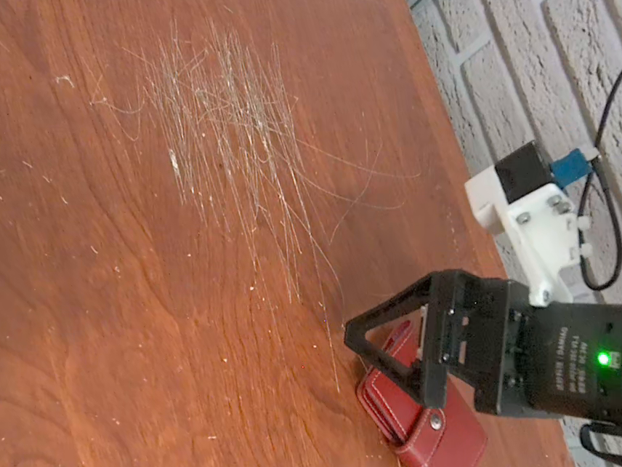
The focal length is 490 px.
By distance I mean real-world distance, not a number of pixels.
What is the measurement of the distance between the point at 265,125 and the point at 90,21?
0.398 ft

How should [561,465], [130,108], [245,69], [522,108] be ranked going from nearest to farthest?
[130,108], [245,69], [561,465], [522,108]

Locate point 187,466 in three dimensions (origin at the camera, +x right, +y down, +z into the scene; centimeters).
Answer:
(-6.2, 10.9, 22.8)

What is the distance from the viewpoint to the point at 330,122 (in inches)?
16.02

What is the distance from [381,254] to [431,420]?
0.407 feet

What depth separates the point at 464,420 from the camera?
35.5cm

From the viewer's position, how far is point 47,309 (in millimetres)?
215

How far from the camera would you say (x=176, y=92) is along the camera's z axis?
0.31 metres

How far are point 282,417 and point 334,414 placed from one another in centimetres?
4.2

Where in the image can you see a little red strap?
(430, 421)

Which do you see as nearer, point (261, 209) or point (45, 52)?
point (45, 52)

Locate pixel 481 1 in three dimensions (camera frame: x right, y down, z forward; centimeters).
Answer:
(17.8, -22.4, 57.2)

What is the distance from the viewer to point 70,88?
0.874 feet

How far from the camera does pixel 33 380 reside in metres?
0.20

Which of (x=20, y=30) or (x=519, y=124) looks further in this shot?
(x=519, y=124)

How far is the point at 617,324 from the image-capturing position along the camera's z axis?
0.780 ft

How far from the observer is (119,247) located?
24.9 centimetres

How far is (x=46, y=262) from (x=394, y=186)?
29.1 cm
